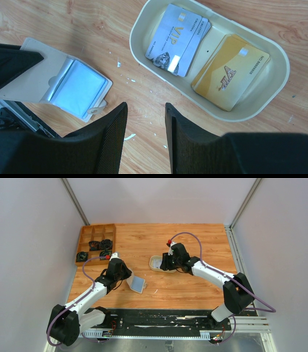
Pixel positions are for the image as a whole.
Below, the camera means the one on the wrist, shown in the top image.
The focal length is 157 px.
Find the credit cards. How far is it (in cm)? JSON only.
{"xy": [178, 40], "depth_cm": 22.6}
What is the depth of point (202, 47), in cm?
22.1
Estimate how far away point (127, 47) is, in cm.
27.5
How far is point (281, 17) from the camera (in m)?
0.187
